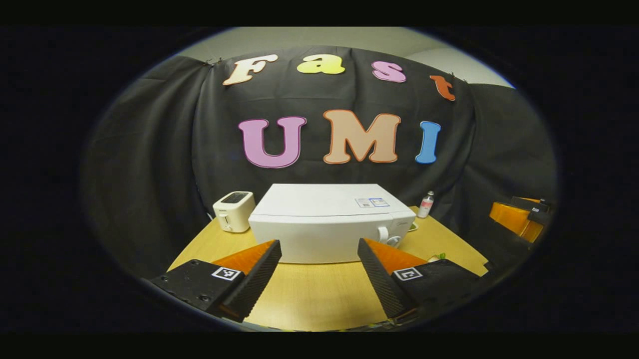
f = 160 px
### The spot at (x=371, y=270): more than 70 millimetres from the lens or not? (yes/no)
Yes

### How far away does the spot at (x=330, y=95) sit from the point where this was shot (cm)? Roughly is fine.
Looks like 61 centimetres.

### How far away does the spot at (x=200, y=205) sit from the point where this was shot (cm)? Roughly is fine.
Looks like 70 centimetres.

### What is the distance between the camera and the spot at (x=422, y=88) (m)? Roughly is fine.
Approximately 0.54 metres.

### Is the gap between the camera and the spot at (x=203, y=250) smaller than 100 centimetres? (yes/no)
Yes

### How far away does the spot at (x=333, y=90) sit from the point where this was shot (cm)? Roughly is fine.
60 centimetres or so.

